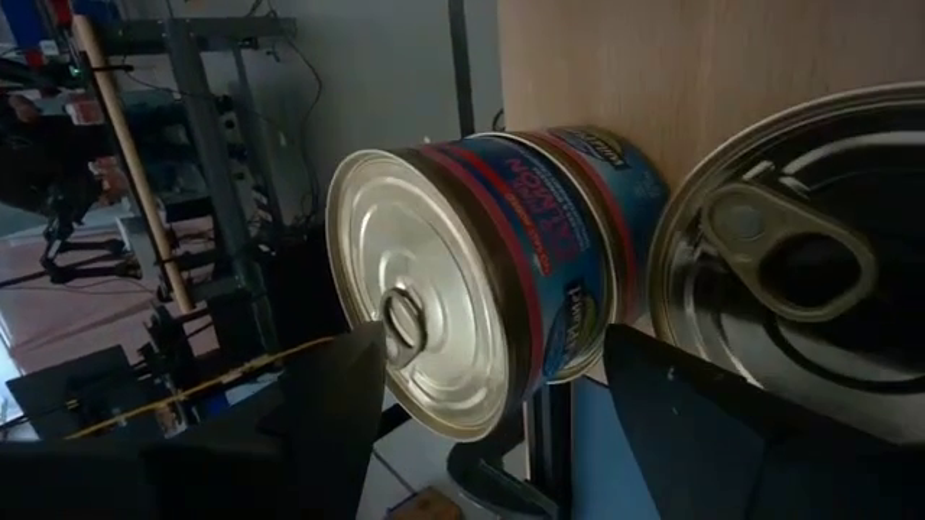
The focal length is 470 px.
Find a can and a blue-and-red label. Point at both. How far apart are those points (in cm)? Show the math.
Can: pixel (467, 253), depth ~ 9.8 cm
Blue-and-red label: pixel (557, 246), depth ~ 10.8 cm
Offset across the image ~ 2.1 cm
Depth offset = 10.8 - 9.8 = 1.0 cm
Total distance = sqrt(offset across the image**2 + depth offset**2) = sqrt(2.1**2 + 1.0**2) = 2.3 cm
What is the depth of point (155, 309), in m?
2.336
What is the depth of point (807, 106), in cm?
8.0
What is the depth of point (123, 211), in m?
2.133
